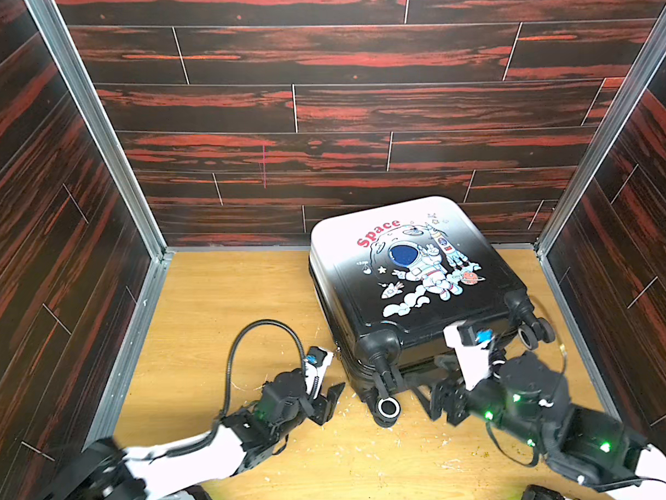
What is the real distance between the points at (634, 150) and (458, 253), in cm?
44.9
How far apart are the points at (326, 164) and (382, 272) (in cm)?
33.9
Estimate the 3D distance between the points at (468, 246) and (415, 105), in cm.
34.0
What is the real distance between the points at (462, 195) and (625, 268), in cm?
41.8
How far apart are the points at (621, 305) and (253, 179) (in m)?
0.939
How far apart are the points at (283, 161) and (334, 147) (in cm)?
13.4
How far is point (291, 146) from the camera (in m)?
0.978
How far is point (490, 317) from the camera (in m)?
0.799
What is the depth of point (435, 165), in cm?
103.6
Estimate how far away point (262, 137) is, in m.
0.963
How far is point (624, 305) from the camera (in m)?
0.912
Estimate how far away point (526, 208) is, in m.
1.175
